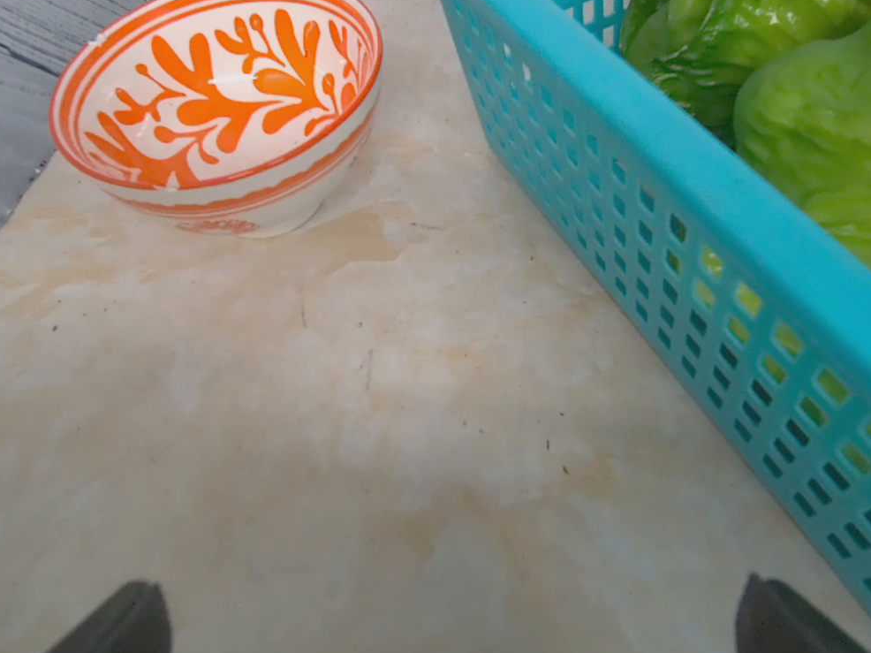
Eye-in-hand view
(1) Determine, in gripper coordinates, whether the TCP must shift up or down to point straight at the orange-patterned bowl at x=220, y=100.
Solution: Up.
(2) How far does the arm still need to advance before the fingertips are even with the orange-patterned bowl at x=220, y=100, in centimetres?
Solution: 18.9 cm.
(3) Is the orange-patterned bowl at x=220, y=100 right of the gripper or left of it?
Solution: Left.
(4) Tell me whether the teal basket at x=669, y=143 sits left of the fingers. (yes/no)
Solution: No.
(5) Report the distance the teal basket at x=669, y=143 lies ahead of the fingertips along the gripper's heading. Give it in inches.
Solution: 1.5 in.
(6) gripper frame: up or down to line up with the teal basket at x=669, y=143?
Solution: Up.
